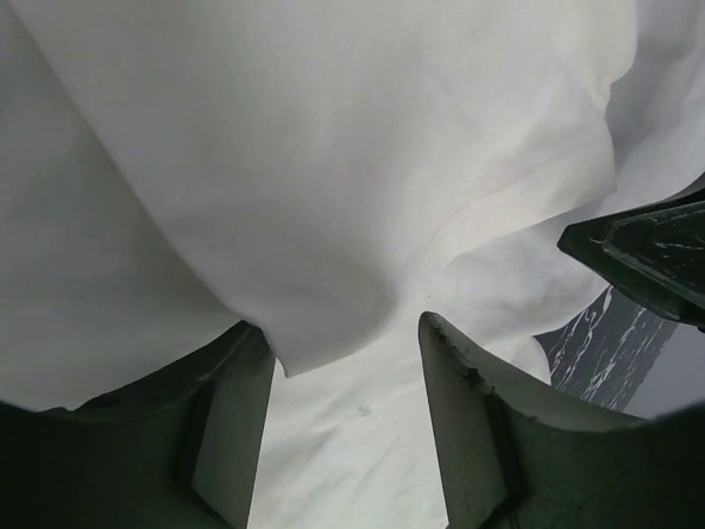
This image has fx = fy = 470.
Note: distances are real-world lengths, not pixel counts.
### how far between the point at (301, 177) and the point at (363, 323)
approximately 5.7 cm

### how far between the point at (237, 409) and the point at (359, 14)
approximately 10.7 cm

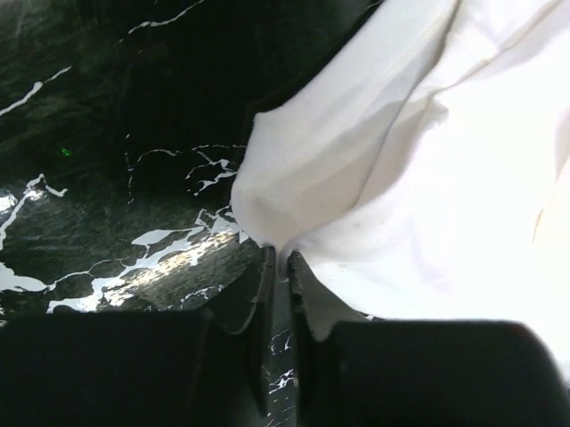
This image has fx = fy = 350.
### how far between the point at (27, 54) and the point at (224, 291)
approximately 9.5 cm

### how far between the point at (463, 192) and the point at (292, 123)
approximately 11.0 cm

